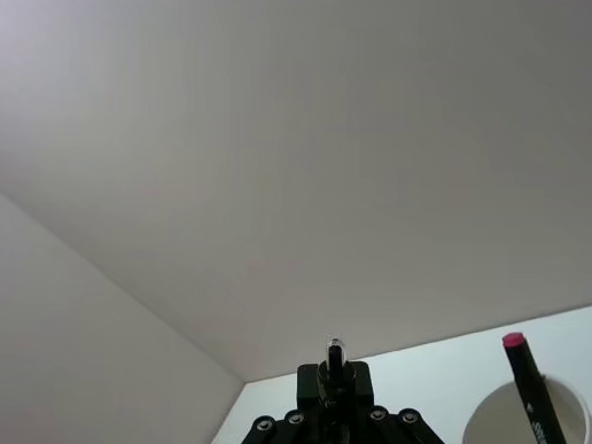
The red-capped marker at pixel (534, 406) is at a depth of 26.4 centimetres.
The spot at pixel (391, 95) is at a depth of 39.3 centimetres.
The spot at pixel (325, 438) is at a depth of 15.3 centimetres.
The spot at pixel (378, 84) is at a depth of 39.1 centimetres.
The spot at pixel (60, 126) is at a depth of 62.3 centimetres.
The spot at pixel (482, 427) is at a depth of 30.0 centimetres.
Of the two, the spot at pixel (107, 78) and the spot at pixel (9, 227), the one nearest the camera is the spot at pixel (107, 78).
